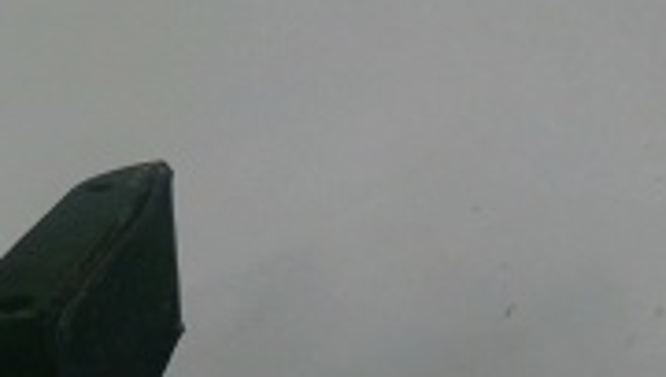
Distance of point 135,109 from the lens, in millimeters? around 191 mm
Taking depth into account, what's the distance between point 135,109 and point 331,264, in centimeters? around 6.4 cm
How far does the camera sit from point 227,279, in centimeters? around 16.1 cm
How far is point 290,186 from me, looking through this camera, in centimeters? around 17.7 cm
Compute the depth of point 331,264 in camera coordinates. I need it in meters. around 0.164 m
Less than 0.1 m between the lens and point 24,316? yes
